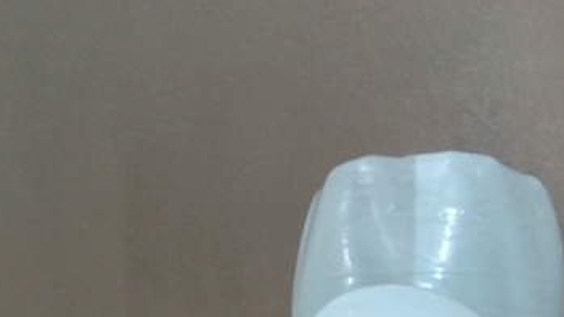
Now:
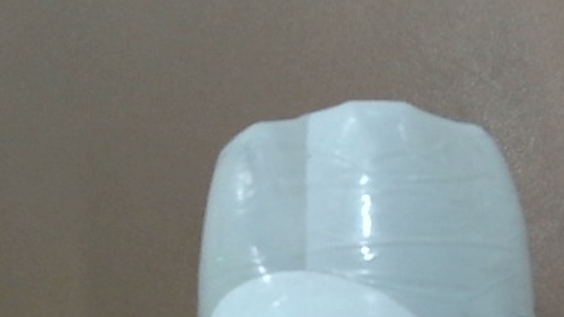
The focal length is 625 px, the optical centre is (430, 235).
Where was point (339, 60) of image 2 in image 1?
[357, 95]
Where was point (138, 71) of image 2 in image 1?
[180, 95]
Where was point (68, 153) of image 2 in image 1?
[116, 165]
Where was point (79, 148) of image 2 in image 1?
[126, 161]
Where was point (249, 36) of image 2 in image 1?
[278, 69]
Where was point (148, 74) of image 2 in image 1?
[188, 99]
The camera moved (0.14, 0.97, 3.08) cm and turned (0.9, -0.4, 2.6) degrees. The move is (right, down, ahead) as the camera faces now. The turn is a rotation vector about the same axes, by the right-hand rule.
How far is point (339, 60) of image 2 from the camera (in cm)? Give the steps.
In image 1: (357, 95)
Lens distortion: small
Without the rotation = (357, 95) rotated by (-0.9, 0.4, -2.6) degrees = (356, 109)
Disparity in y = 109 − 60 = 49 px
Pixels from centre = 109 − 235 = -126 px
Depth = (focal length × move down − pixels from centre × move ahead) ÷ disparity = (625 × 0.97 − (-126) × 3.08) ÷ 49 = (606.25 − (-388.08)) ÷ 49 = 994.33 ÷ 49 = 20.3 cm
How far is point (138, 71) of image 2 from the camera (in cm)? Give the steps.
In image 1: (180, 95)
Lens distortion: small
Without the rotation = (180, 95) rotated by (-0.9, 0.4, -2.6) degrees = (180, 117)
Disparity in y = 117 − 71 = 46 px
Pixels from centre = 117 − 235 = -118 px
Depth = (focal length × move down − pixels from centre × move ahead) ÷ disparity = (625 × 0.97 − (-118) × 3.08) ÷ 46 = (606.25 − (-363.44)) ÷ 46 = 969.69 ÷ 46 = 21.1 cm
